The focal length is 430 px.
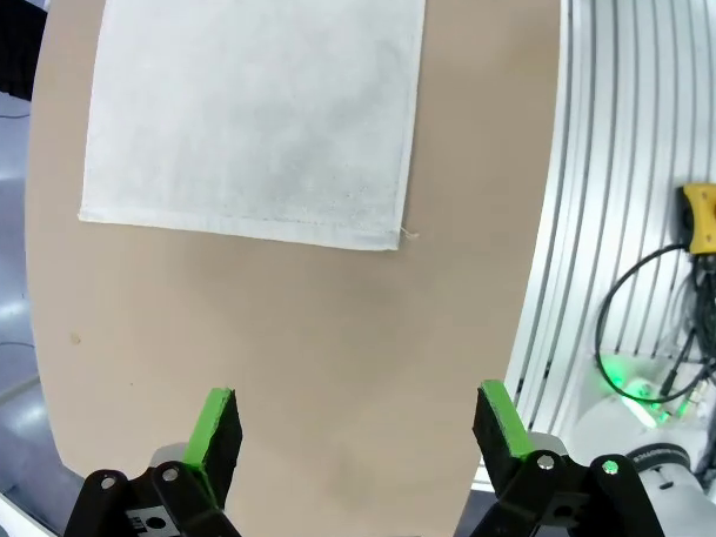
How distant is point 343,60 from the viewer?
33.4 centimetres

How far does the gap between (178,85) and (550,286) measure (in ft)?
1.52

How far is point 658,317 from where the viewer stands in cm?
44.9

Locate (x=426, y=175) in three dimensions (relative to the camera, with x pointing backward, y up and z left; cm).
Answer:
(-34.2, 7.6, -5.6)

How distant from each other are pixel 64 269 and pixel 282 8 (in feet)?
1.28

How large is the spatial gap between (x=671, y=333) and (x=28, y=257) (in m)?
0.86

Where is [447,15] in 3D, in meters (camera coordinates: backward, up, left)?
(-0.310, 0.213, -0.075)

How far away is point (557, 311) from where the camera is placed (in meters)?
0.48

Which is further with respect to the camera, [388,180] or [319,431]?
[319,431]

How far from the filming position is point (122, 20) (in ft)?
1.19

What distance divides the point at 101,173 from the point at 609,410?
0.66m

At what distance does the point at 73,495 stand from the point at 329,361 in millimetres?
2622

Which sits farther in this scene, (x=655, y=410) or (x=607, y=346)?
(x=607, y=346)

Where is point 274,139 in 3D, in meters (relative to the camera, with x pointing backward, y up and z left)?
(-0.359, 0.114, 0.073)

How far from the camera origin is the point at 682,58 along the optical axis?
37.8 centimetres

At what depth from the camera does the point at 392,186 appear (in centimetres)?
34.8

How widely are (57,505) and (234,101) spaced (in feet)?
10.00

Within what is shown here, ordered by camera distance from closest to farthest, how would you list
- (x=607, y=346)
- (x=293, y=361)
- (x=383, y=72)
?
(x=383, y=72)
(x=293, y=361)
(x=607, y=346)

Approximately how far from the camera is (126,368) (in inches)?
17.55

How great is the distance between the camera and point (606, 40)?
0.40m

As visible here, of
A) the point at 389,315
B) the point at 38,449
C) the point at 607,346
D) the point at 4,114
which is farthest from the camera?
the point at 38,449

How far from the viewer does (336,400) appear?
397 millimetres

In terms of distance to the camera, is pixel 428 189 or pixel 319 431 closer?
pixel 428 189
